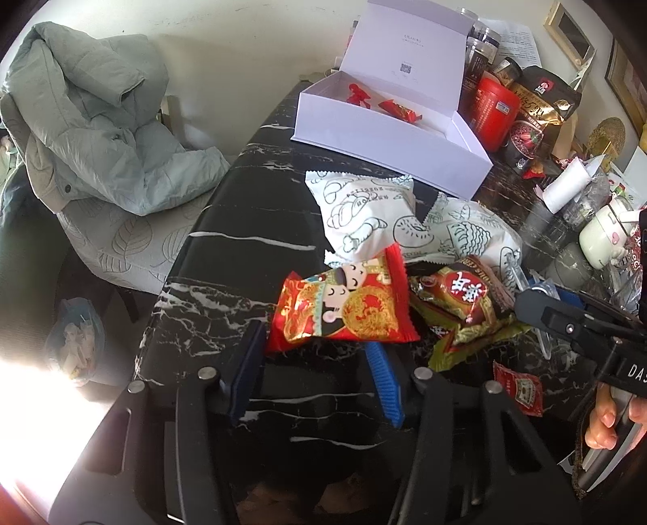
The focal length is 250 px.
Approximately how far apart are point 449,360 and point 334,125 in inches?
9.34

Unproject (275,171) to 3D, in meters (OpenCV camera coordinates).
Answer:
(-0.037, -0.082, 0.221)

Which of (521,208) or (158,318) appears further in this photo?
(521,208)

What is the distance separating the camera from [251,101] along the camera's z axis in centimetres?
60.9

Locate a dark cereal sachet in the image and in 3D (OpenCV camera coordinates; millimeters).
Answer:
(457, 299), at (72, 21, 111)

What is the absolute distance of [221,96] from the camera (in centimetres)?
59.2

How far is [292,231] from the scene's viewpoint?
180 mm

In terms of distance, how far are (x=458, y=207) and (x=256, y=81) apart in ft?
2.16

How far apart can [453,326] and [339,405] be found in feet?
0.24

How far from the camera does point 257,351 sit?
0.10 meters

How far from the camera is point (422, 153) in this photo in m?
0.23

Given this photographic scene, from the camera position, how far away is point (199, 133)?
700 mm

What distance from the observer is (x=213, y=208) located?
184mm

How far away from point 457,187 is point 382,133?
10.6cm

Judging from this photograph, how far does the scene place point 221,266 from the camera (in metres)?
0.15

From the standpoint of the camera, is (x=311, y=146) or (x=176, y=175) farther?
(x=176, y=175)

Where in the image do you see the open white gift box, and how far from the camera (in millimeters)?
[388, 141], 231 millimeters

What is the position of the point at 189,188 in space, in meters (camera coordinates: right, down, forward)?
(-0.311, -0.173, 0.537)

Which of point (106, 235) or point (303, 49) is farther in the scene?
point (303, 49)

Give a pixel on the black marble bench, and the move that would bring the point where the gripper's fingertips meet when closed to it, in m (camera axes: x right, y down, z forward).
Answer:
[251,226], offset (-0.047, -0.058, 0.047)
